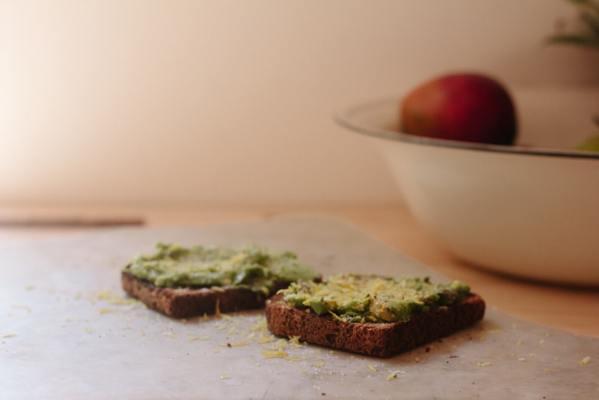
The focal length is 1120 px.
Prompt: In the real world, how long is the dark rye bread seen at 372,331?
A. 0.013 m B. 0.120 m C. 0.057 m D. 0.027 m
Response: B

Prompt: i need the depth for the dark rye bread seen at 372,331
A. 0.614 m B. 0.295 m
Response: A

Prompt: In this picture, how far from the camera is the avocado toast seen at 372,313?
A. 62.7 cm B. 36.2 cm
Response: A

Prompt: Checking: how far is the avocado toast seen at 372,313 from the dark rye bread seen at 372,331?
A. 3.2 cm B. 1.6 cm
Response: B

